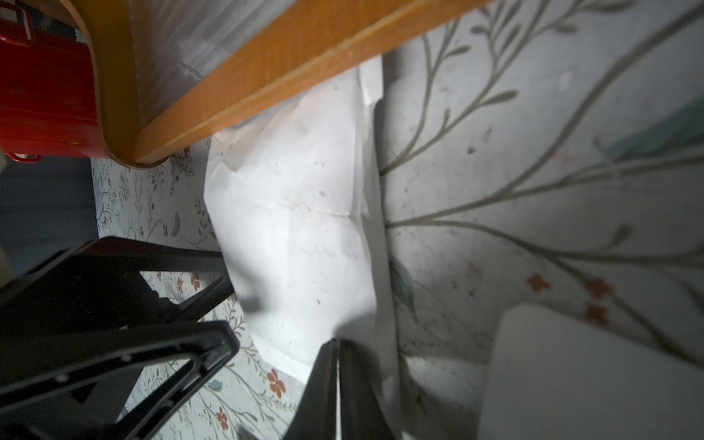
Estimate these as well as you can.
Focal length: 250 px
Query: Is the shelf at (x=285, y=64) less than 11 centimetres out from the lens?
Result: yes
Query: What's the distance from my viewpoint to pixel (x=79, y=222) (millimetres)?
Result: 482 millimetres
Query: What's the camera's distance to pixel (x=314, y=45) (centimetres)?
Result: 6.4 centimetres
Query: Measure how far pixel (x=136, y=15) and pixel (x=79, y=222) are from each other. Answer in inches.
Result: 19.5 inches
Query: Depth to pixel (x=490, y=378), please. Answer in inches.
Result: 2.6 inches
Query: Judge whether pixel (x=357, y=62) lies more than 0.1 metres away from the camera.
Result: no
